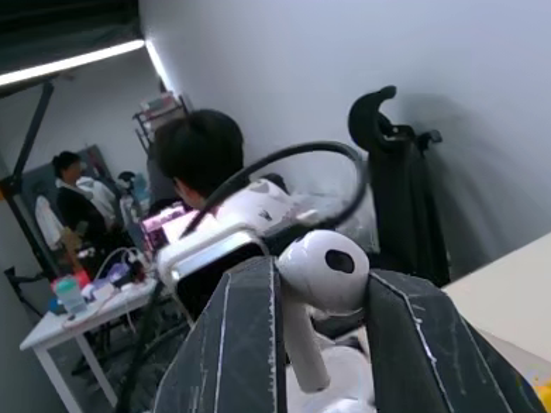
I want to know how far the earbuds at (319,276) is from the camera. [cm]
It's roughly 9.8 cm from the lens.
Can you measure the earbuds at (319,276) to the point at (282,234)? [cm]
About 14.6 cm apart.
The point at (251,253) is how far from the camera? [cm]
22.7 cm, roughly.
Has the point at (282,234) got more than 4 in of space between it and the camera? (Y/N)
Y
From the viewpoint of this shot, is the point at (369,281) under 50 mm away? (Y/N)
N
